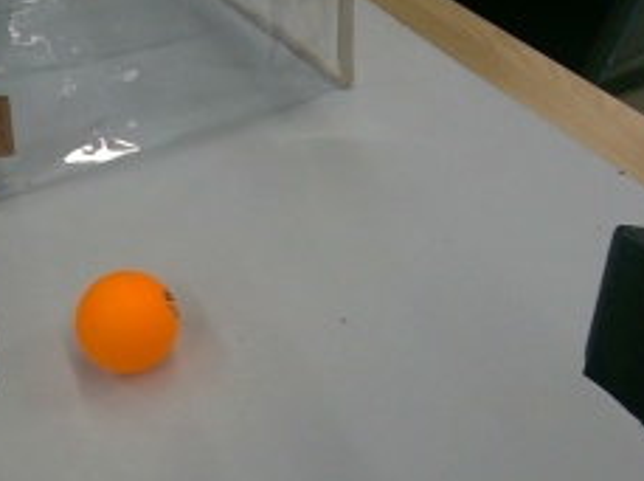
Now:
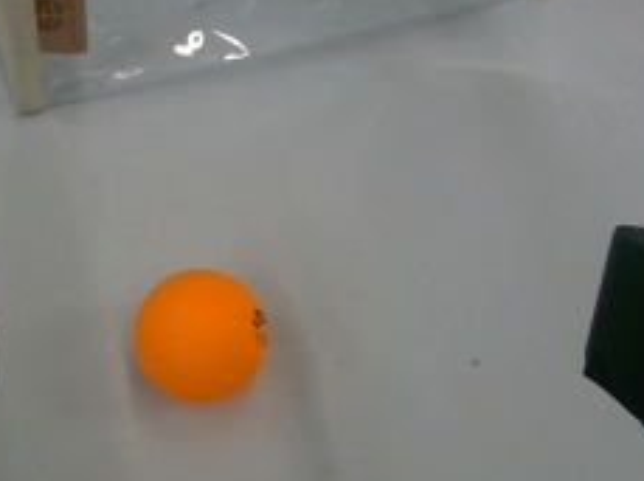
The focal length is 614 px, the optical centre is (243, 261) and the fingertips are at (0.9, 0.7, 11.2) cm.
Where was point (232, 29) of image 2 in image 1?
[123, 136]
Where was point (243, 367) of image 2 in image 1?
[161, 328]
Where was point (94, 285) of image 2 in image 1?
[38, 315]
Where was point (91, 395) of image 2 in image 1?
[45, 392]
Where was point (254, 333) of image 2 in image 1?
[166, 305]
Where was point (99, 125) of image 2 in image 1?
[29, 210]
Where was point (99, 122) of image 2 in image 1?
[29, 208]
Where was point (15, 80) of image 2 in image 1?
out of view
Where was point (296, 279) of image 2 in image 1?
[198, 288]
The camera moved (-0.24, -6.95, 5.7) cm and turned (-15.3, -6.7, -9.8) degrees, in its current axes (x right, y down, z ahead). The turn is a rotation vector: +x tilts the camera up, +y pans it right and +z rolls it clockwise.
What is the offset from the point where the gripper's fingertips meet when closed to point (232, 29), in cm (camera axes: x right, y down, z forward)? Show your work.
Match in image 1: (123, 136)
Lens distortion: small
With the camera's turn undone = (123, 136) rotated by (15.3, 6.7, 9.8) degrees = (228, -60)
Disparity in y = -60 - 29 = -89 px
Pixels from centre = -60 - 261 = -321 px
Depth = (focal length * move down - pixels from centre * move ahead) / disparity = (614 * (-6.95) - (-321) * 5.7) / (-89) = (-4267.3 - (-1829.7)) / (-89) = -2437.6 / (-89) = 27.4 cm
Right of the camera = (x - centre x) * depth / focal length = (232 - 243) * 27.4 / 614 = -0.5 cm
Down from the camera = (y - centre y) * depth / focal length = (29 - 261) * 27.4 / 614 = -10.4 cm
From the fingertips = (right, down, depth) - fingertips = (-0.5, -10.4, 27.4) - (0.9, 0.7, 11.2) = (-1.4, -11.1, 16.2) cm
Would the fingertips close on that exact spot? no
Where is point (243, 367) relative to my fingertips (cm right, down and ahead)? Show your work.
Match in image 1: (161, 328)
Lens distortion: small
With the camera's turn undone = (161, 328) rotated by (15.3, 6.7, 9.8) degrees = (237, 155)
Disparity in y = 155 - 367 = -212 px
Pixels from centre = 155 - 261 = -106 px
Depth = (focal length * move down - pixels from centre * move ahead) / disparity = (614 * (-6.95) - (-106) * 5.7) / (-212) = (-4267.3 - (-604.2)) / (-212) = -3663.1 / (-212) = 17.3 cm
Right of the camera = (x - centre x) * depth / focal length = (243 - 243) * 17.3 / 614 = 0.0 cm
Down from the camera = (y - centre y) * depth / focal length = (367 - 261) * 17.3 / 614 = 3.0 cm
From the fingertips = (right, down, depth) - fingertips = (0.0, 3.0, 17.3) - (0.9, 0.7, 11.2) = (-0.9, 2.3, 6.1) cm
Would the fingertips close on that exact spot? no
